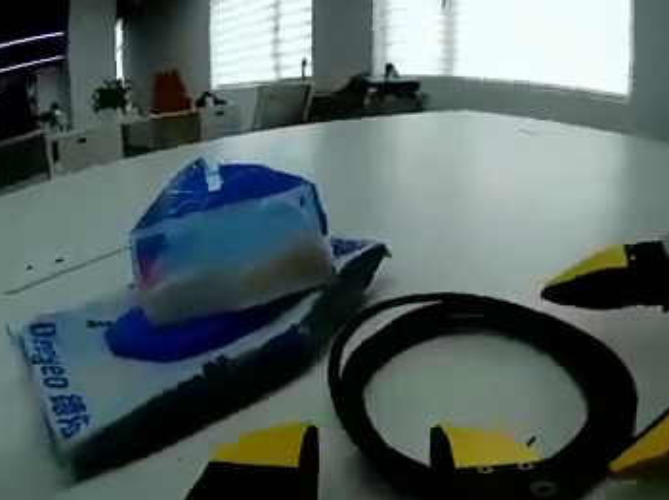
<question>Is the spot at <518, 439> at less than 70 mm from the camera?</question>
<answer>no</answer>
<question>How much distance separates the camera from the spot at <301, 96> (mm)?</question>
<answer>approx. 2570 mm</answer>
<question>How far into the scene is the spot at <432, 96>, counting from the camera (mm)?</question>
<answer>approx. 2427 mm</answer>
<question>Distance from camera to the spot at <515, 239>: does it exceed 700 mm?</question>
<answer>no</answer>
